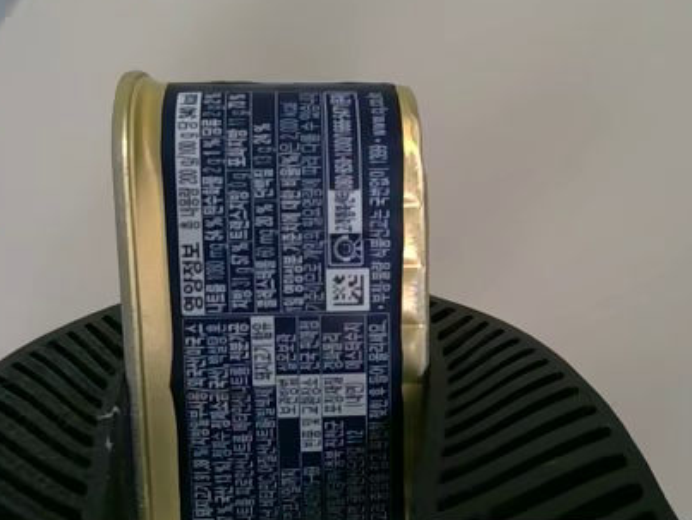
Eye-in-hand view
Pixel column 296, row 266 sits 104 mm from the camera.
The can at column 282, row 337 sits 104 mm from the camera.
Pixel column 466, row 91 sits 310 mm from the camera.
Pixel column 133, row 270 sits 101 mm from the camera.
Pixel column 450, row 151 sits 303 mm from the camera.
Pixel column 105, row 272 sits 331 mm from the camera.
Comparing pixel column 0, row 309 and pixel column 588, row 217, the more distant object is pixel column 0, row 309.
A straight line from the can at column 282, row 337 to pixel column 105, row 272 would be 252 mm long.
